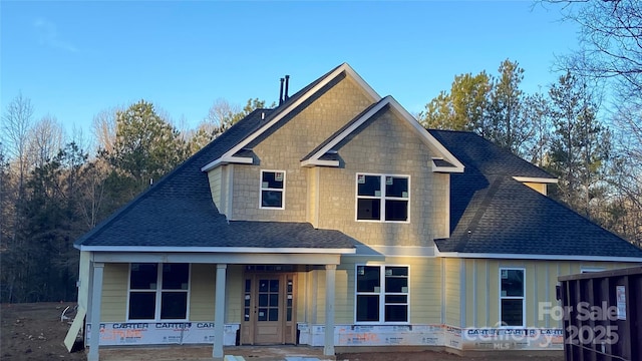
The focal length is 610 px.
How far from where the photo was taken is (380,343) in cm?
1619

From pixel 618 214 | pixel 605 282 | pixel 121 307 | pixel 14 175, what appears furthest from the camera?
pixel 14 175

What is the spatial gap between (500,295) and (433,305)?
181 centimetres

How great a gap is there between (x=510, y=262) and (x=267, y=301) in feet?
21.5

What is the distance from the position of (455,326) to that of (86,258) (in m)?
11.3

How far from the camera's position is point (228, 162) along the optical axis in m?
16.1

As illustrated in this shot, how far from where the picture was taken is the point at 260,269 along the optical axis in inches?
649

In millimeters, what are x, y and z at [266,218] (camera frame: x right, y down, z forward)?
(-1478, 1017, 16453)

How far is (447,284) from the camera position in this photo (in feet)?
54.4

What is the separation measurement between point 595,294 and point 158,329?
37.6 ft

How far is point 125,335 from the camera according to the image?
50.4 feet

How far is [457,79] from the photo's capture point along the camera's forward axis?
36500 millimetres

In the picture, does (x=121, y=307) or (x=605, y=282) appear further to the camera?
(x=121, y=307)

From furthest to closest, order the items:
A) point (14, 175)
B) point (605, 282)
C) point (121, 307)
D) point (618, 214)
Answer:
point (14, 175) > point (618, 214) > point (121, 307) > point (605, 282)

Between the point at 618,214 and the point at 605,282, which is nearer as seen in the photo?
the point at 605,282

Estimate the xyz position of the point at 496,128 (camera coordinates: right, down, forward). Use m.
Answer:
(10.23, -3.02, 35.56)

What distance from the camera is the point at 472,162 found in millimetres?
20578

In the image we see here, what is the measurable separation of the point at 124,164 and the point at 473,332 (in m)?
21.8

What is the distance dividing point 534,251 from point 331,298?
5.50 metres

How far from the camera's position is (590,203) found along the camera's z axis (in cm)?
3138

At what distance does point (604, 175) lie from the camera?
3075 cm

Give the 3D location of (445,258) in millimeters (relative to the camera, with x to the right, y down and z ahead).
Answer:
(3436, 2139, 16750)

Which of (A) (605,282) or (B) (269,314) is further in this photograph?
(B) (269,314)
